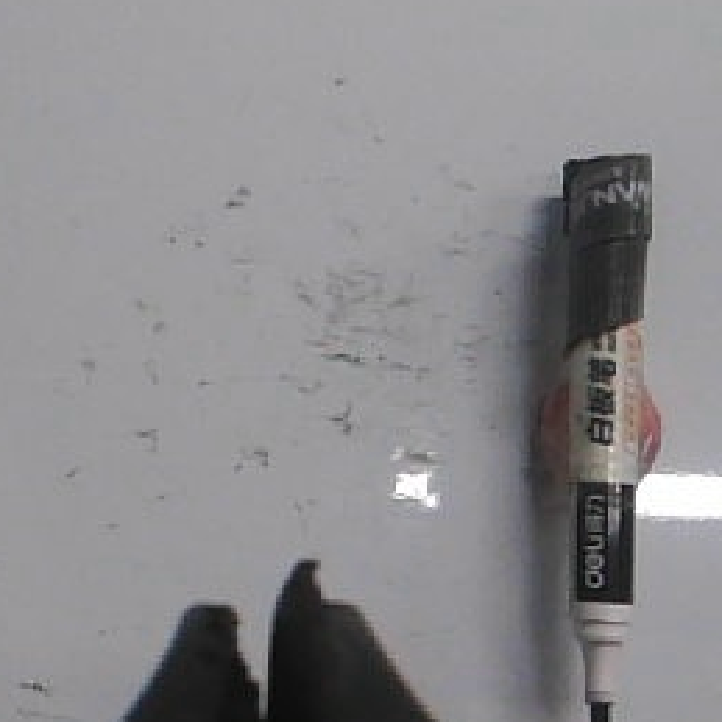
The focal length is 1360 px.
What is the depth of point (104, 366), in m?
0.356
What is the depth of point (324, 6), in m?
0.366
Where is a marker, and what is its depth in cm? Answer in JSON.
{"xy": [606, 193], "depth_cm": 32.8}
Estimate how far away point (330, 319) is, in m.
0.356
